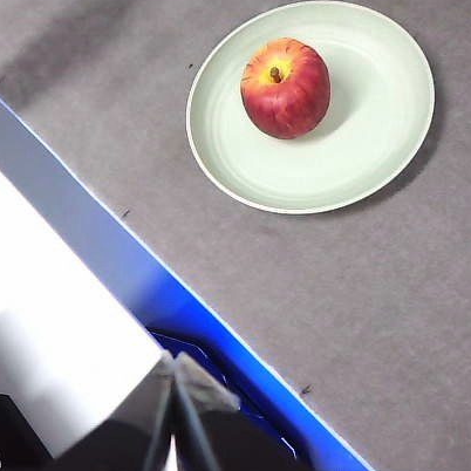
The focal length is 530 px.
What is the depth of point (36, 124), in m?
0.538
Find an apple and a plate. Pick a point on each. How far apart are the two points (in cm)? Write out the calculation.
Apple: pixel (286, 76), depth ≈ 39.7 cm
Plate: pixel (371, 130), depth ≈ 44.1 cm
Offset in the image plane ≈ 8.5 cm
Depth offset = 44.1 - 39.7 = 4.4 cm
Total distance = sqrt(offset in the image plane^2 + depth offset^2) = sqrt(8.5^2 + 4.4^2) = 9.6 cm
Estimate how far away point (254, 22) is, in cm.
49.2
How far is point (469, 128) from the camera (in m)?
0.426
